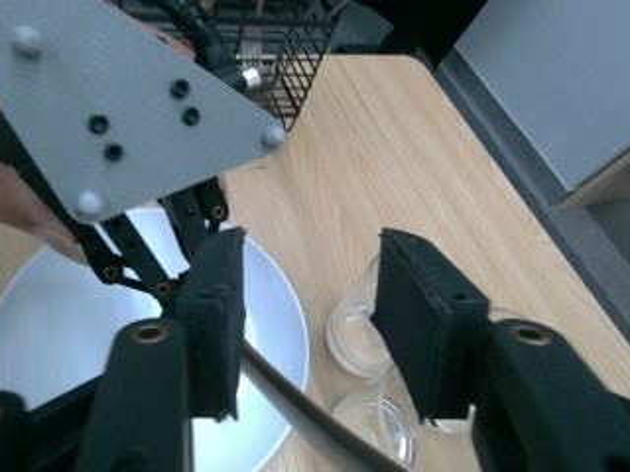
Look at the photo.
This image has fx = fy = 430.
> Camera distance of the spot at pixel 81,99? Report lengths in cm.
10.0 centimeters.
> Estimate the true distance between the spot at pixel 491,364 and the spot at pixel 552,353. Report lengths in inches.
0.4 inches.
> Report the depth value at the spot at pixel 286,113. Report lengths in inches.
17.4 inches.
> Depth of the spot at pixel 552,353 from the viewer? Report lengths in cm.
6.7 centimeters.
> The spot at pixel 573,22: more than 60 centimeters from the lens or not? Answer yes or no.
Yes.
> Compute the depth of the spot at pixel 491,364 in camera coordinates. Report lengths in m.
0.072 meters.
